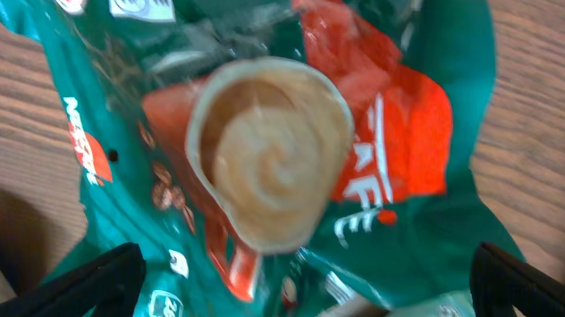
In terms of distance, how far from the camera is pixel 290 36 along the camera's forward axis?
8.4 cm

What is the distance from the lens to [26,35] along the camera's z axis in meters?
0.131

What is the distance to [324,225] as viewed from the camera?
0.128 meters

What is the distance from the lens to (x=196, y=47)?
3.23 inches

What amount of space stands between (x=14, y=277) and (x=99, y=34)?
201mm

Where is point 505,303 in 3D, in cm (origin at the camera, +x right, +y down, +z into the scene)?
(5.2, 3.4, 6.7)

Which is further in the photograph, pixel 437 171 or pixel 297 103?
pixel 437 171

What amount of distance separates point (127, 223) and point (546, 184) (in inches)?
10.07

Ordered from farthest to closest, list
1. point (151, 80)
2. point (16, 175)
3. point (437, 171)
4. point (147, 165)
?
point (16, 175) > point (437, 171) > point (147, 165) > point (151, 80)

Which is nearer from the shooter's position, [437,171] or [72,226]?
[437,171]

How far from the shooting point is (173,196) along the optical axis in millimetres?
108

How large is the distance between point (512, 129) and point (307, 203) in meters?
0.171

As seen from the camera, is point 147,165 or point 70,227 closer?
point 147,165

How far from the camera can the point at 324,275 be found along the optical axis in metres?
0.130

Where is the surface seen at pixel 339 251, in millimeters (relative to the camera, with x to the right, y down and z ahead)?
(26, 42, 132)

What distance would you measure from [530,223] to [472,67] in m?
0.135

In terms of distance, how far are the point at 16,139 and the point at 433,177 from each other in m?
0.238

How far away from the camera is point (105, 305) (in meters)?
0.081

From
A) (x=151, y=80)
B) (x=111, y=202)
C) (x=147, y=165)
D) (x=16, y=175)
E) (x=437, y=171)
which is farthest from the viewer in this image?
(x=16, y=175)

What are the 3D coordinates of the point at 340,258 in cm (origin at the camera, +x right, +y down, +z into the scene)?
(2.6, 4.5, 13.1)

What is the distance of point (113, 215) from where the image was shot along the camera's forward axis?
0.443ft

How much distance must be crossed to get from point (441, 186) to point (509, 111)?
0.252 ft

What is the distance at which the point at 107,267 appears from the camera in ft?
0.251
